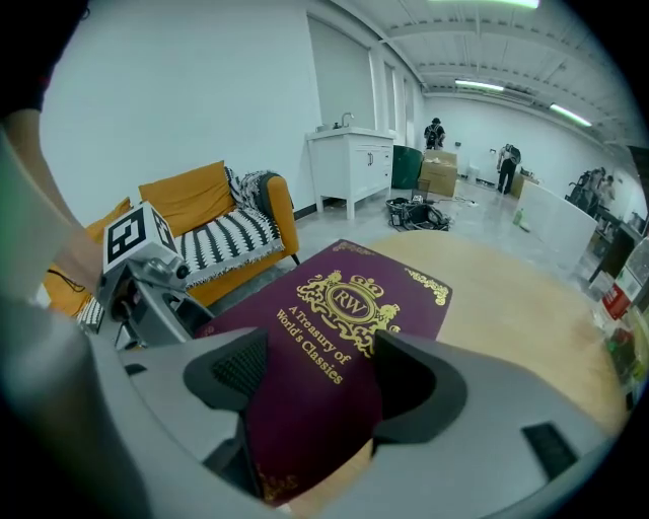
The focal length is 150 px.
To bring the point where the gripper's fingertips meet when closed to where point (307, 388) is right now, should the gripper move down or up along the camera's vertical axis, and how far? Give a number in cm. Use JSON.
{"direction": "down", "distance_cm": 2.9}

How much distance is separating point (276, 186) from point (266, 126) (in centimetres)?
87.0

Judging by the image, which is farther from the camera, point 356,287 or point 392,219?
point 392,219

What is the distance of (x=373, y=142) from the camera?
48.22 inches

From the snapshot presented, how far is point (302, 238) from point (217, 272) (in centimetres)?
79.6

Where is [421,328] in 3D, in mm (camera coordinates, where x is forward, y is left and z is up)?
(92, -70, -53)

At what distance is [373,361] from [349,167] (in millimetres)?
1339

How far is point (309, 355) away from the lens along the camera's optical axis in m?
0.090

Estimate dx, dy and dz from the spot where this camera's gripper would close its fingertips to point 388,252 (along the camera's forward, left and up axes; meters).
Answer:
(0.148, -0.123, 0.058)

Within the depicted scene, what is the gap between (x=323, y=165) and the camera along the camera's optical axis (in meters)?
1.294

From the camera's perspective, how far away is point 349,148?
1.048 meters

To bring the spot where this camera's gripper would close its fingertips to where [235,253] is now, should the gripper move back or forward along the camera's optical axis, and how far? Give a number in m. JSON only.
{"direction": "forward", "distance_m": 0.434}

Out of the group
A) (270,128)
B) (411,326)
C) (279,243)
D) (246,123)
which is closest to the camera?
(411,326)

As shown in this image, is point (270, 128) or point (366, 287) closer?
point (366, 287)

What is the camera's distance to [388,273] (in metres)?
0.123

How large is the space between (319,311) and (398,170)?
252.5 centimetres

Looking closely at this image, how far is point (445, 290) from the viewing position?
10.8 centimetres

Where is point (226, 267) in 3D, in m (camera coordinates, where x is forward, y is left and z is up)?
(0.525, 0.371, -0.044)

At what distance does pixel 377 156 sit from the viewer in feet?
4.466

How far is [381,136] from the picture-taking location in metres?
1.225

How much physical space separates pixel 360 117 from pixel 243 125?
1.934m

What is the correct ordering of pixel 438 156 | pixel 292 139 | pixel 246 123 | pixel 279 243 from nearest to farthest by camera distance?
pixel 279 243
pixel 246 123
pixel 292 139
pixel 438 156

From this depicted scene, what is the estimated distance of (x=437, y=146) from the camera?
2.816 m

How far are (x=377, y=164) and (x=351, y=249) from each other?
1679 mm

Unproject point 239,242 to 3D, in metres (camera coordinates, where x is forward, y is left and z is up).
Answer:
(0.560, 0.332, 0.052)

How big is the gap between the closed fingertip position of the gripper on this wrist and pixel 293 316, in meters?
0.017

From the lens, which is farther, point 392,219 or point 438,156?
point 438,156
